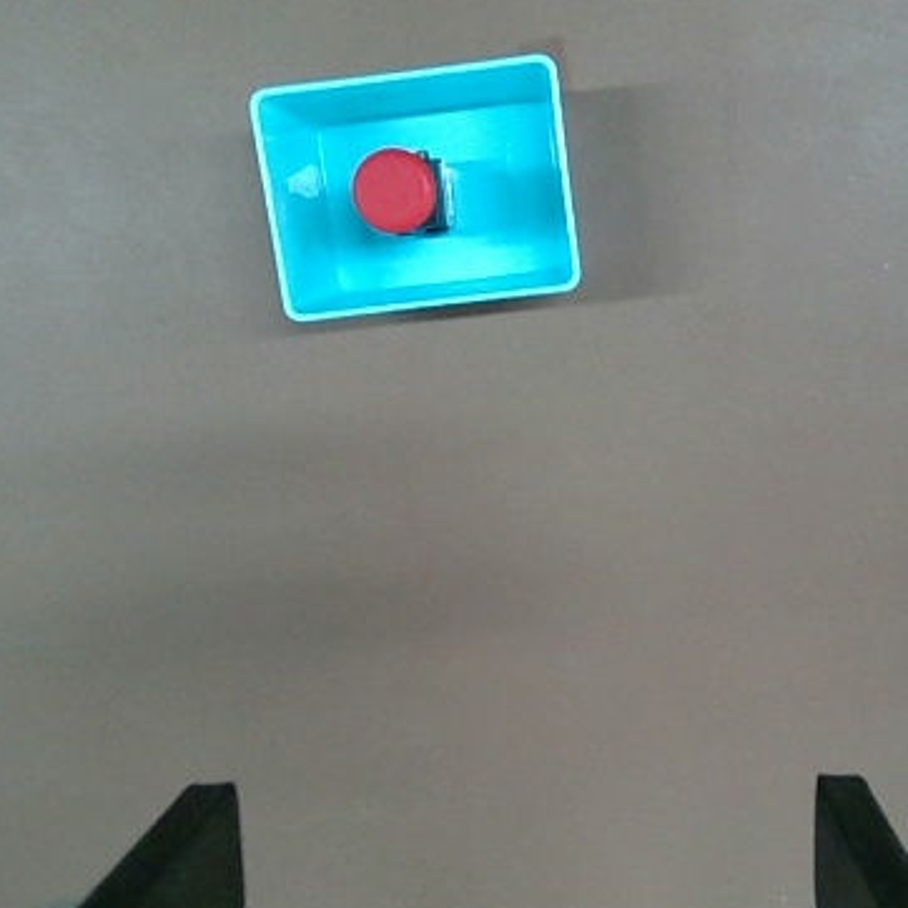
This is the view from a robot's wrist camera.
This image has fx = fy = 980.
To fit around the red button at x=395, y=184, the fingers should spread 0.038 m.
